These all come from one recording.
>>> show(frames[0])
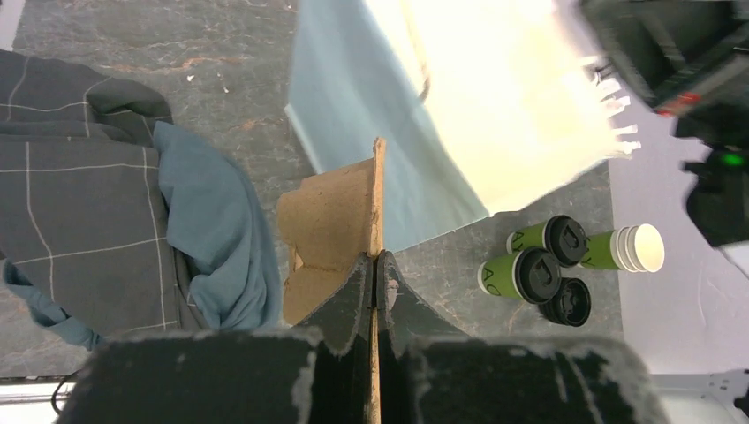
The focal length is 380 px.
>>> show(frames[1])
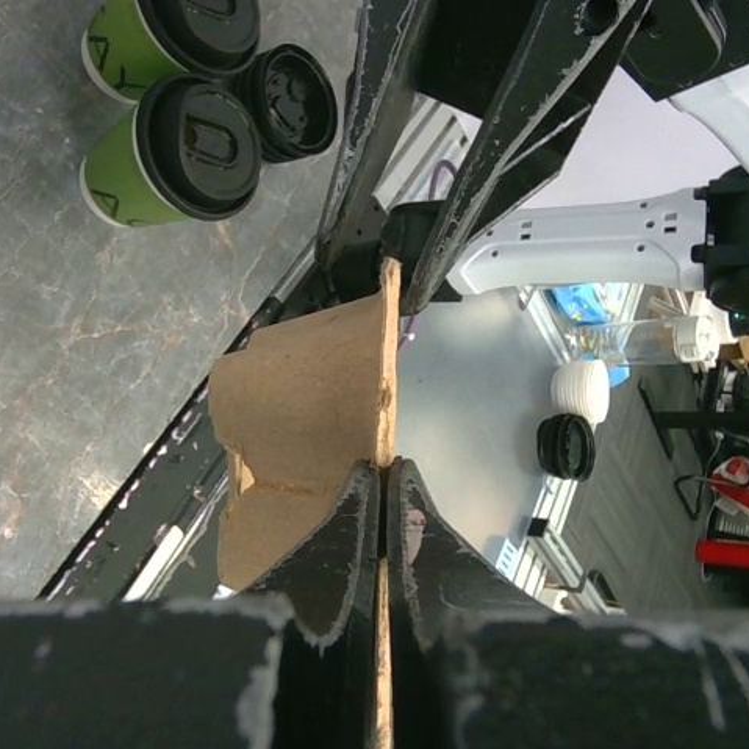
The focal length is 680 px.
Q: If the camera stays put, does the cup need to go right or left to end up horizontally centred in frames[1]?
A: right
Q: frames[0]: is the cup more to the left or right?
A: right
